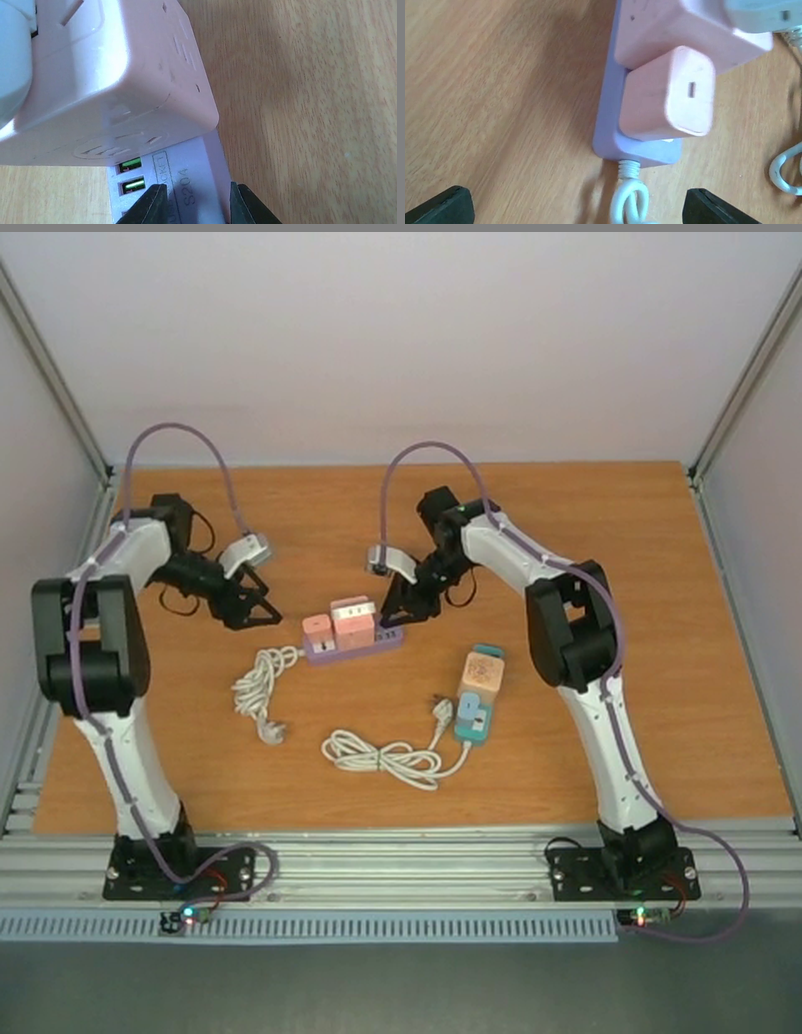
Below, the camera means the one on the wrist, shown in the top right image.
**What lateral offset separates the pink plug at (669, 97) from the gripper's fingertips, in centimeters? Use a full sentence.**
The sideways correction needed to align the end effector with the pink plug at (669, 97) is 4.1cm to the right.

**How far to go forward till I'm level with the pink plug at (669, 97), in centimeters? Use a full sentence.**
The forward distance from the fingertips along the tool axis to the pink plug at (669, 97) is 4.1cm.

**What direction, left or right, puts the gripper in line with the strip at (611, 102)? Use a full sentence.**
To reach the strip at (611, 102), the hand has to go right.

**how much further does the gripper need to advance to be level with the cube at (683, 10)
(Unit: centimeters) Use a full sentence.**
The along-axis distance from the fingertips to the cube at (683, 10) works out to 5.4cm.

